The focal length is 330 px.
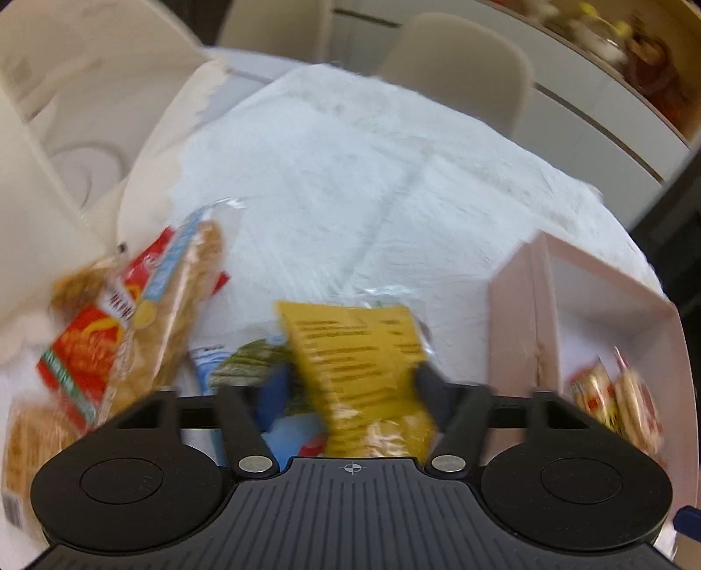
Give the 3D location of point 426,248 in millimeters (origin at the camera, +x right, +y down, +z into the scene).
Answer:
(55, -29, 232)

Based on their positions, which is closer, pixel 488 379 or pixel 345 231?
pixel 488 379

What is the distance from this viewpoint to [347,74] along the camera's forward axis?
0.387m

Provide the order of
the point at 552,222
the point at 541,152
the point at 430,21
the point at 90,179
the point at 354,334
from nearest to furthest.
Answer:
the point at 354,334 → the point at 90,179 → the point at 552,222 → the point at 430,21 → the point at 541,152

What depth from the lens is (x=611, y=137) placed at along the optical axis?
2.467 feet

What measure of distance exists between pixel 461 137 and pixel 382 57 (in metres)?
0.832

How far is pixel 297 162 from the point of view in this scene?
257 mm

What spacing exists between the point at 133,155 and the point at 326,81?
252 millimetres

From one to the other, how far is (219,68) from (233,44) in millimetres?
761

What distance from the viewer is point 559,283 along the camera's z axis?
0.667 ft

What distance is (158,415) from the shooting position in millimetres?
75

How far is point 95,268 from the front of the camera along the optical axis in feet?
0.509

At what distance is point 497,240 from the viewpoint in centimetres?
25.3

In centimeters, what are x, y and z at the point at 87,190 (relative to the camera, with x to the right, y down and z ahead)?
(-24.0, -8.9, 21.7)

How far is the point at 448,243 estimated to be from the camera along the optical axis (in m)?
0.239

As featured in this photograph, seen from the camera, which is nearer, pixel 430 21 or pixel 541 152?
pixel 430 21

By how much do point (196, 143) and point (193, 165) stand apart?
0.035 metres

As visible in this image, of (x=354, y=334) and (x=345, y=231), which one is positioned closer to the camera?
(x=354, y=334)

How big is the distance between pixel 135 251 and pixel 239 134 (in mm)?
152

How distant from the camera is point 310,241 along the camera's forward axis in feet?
0.708

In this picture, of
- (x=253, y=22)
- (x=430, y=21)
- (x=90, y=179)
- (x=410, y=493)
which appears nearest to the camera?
(x=410, y=493)

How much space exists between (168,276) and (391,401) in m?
0.117

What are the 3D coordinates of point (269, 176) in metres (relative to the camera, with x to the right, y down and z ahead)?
(-0.064, -0.087, 0.242)
